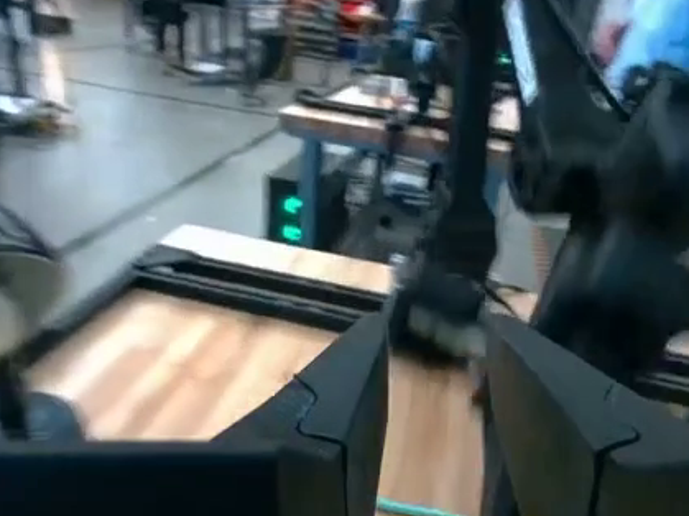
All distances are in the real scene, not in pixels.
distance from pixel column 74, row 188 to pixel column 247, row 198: 0.95 m.
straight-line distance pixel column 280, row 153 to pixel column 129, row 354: 3.68 m.
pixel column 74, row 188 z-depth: 3.16 m.
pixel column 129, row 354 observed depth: 0.56 m.
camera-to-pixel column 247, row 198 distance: 3.30 m.
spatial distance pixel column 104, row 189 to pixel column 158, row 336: 2.88 m.
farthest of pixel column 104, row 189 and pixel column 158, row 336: Pixel column 104, row 189.
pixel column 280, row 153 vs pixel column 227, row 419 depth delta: 3.63 m.
